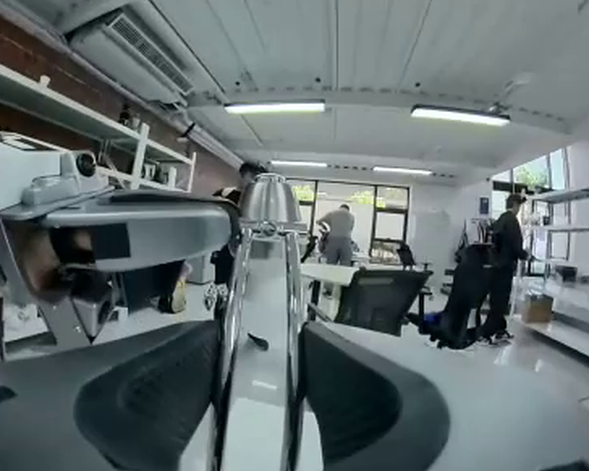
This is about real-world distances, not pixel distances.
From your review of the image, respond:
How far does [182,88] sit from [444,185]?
5.882 metres

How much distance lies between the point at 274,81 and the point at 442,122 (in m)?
2.465

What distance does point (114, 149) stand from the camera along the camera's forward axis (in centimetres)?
221.8

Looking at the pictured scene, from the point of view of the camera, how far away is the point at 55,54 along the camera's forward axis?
50.08 inches

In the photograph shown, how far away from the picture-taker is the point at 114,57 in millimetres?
1611

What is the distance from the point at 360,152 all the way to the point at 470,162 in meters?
2.166

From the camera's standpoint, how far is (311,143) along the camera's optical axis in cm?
459.8

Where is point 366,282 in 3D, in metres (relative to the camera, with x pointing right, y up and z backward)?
(0.369, -0.243, -1.259)

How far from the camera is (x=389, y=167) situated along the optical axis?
4854 millimetres

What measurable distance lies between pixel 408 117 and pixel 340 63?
139.9 cm

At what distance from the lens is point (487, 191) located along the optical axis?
17.555ft

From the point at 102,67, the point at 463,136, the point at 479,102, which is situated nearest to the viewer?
the point at 102,67

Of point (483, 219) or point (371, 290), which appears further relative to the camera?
point (483, 219)

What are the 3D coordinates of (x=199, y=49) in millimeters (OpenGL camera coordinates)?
(-990, 2008, -2066)

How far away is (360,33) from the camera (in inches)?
69.68

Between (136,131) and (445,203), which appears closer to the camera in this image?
(136,131)

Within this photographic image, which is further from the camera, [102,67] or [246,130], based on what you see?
[246,130]

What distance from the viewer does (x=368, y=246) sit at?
18.255ft

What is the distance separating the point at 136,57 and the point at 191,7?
29.83 inches

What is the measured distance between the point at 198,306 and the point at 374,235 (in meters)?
4.136

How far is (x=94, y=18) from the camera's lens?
4.018ft

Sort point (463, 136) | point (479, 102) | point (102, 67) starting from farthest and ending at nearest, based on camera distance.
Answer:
point (463, 136) > point (479, 102) > point (102, 67)

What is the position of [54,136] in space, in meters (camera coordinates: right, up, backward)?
(-2.250, 0.871, -1.540)
